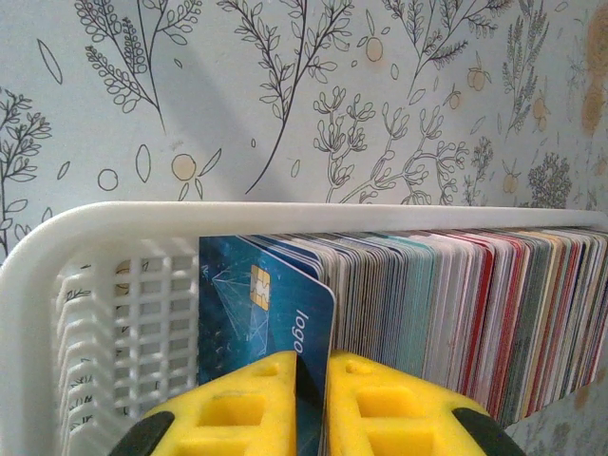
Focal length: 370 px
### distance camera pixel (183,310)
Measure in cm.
12.8 cm

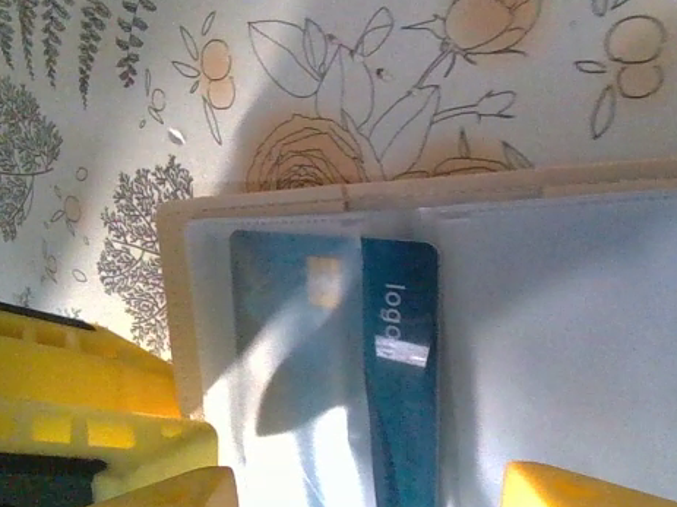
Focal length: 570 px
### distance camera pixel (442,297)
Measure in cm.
11.1 cm

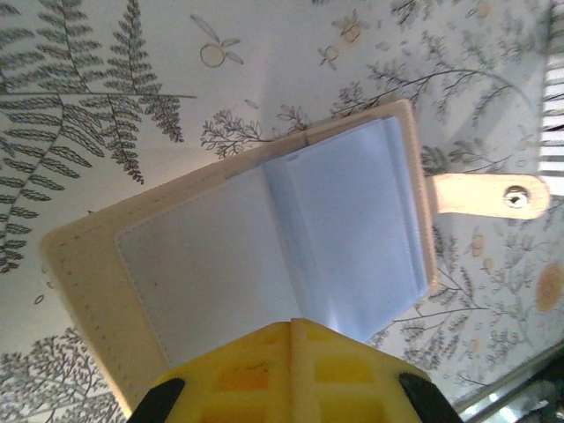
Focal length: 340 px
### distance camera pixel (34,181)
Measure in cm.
10.0 cm

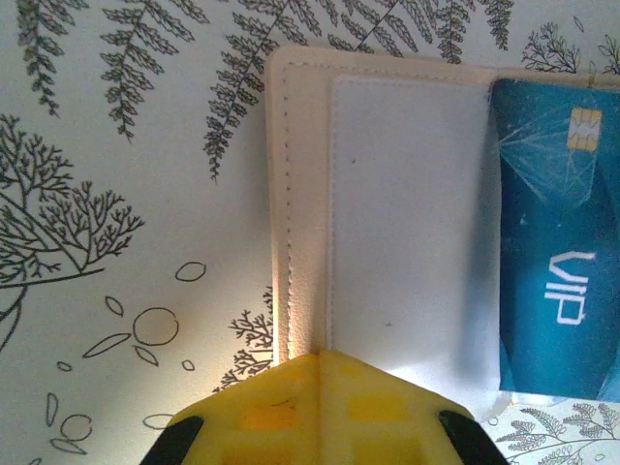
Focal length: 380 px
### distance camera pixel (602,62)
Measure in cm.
11.8 cm

